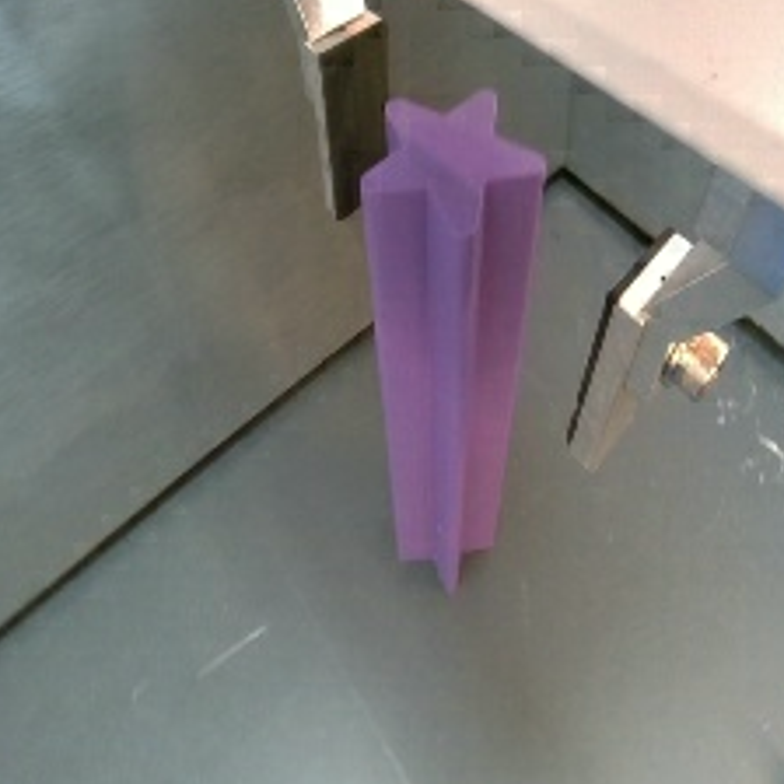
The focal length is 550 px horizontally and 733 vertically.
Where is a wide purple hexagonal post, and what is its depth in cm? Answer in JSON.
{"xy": [453, 215], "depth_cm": 12.1}
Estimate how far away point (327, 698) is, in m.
0.219
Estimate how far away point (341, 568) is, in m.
0.244
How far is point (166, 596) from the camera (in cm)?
23.9
